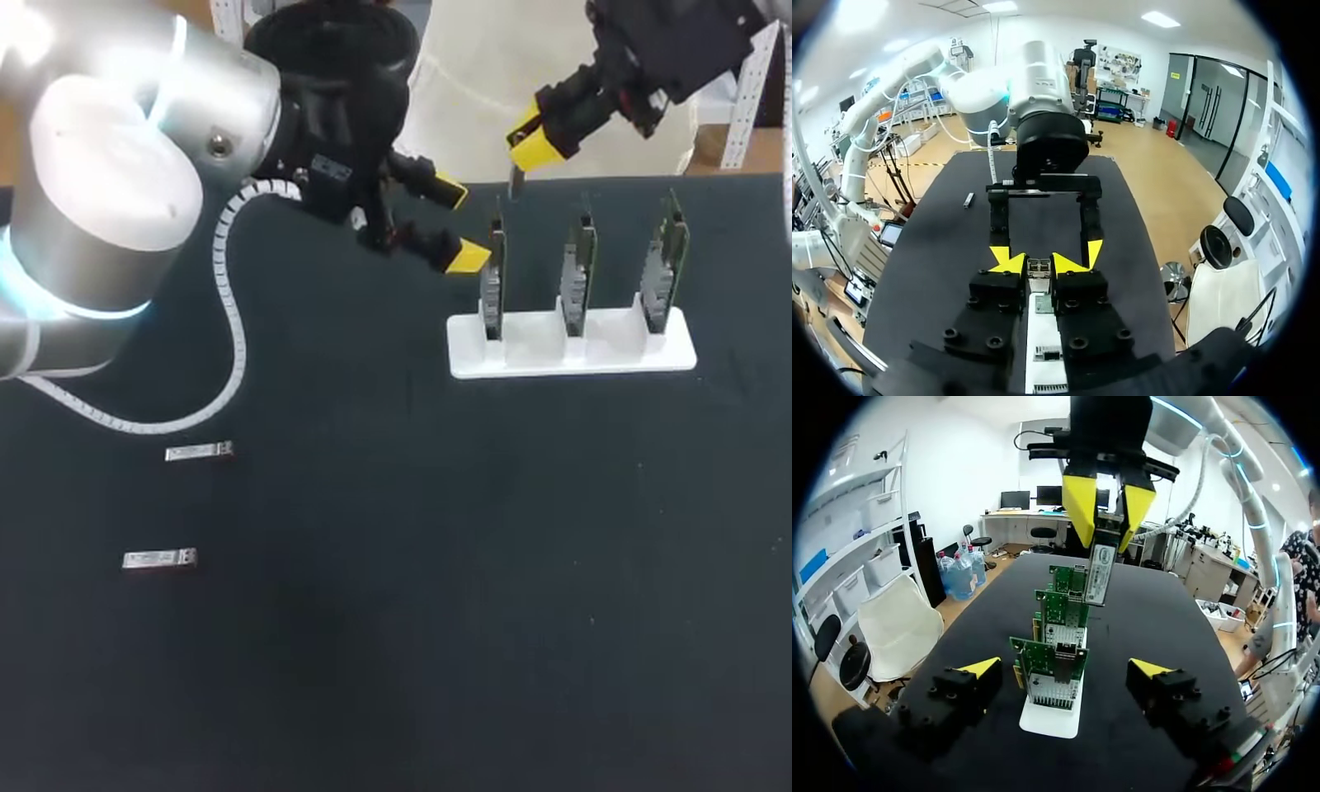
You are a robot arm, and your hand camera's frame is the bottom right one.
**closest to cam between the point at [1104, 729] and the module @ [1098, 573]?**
the module @ [1098, 573]

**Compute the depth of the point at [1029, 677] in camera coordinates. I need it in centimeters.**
15.5 cm

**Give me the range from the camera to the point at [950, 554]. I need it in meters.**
1.961 m

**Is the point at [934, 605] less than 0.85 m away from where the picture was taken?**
no

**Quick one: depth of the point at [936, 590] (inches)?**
59.4 in

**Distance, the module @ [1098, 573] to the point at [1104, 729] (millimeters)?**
223 mm

